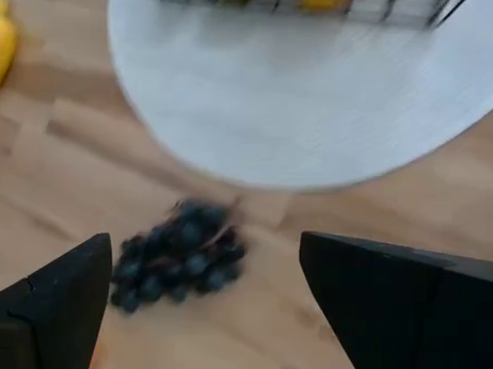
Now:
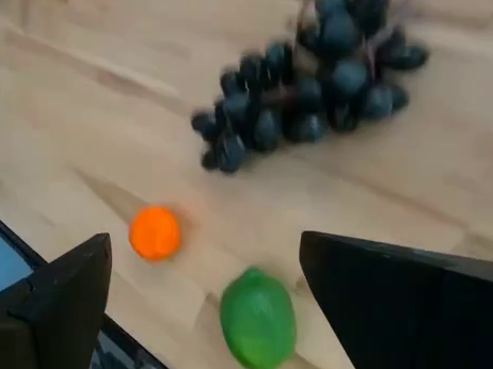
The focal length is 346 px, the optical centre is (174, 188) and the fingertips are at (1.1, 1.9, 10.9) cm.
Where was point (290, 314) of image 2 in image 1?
out of view
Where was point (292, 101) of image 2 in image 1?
[165, 273]
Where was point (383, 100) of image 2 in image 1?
[217, 280]
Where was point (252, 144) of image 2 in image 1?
[142, 296]
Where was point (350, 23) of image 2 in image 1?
[197, 230]
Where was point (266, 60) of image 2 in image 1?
[149, 241]
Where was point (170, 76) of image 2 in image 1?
[87, 228]
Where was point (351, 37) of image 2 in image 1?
[197, 240]
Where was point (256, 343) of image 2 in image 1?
out of view
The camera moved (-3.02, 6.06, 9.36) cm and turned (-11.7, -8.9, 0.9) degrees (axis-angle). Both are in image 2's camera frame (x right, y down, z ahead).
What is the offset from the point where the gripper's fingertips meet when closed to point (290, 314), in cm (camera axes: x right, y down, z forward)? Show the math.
Match in image 1: out of view, so can't triangulate
Estimated depth ≈ 22.3 cm
Right of the camera = (x − centre x) × depth / focal length = (290 − 174) × 22.3 / 346 = 7.5 cm
Down from the camera = (y − centre y) × depth / focal length = (314 − 188) × 22.3 / 346 = 8.1 cm
Offset = (right, down, depth) − fingertips = (7.5, 8.1, 22.3) − (1.1, 1.9, 10.9) = (6.4, 6.2, 11.4) cm
If I closed now, would that point be between the fingertips? no
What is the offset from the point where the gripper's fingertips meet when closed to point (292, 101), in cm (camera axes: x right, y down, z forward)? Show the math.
Match in image 1: (165, 273)
Lens distortion: small
Corrected for the turn = (165, 273) rotated by (11.7, 8.9, -0.9) degrees = (219, 201)
Shift in y = 201 − 101 = 100 px
Pixels from centre = 201 − 188 = 13 px
Depth = (focal length × move down − pixels from centre × move ahead) / shift = (346 × 6.06 − 13 × 9.36) / 100 = (2096.76 − 121.68) / 100 = 1975.08 / 100 = 19.8 cm
Right of the camera = (x − centre x) × depth / focal length = (292 − 174) × 19.8 / 346 = 6.8 cm
Down from the camera = (y − centre y) × depth / focal length = (101 − 188) × 19.8 / 346 = -5.0 cm
Offset = (right, down, depth) − fingertips = (6.8, -5.0, 19.8) − (1.1, 1.9, 10.9) = (5.7, -6.9, 8.9) cm
If I closed now, would that point be between the fingertips? no
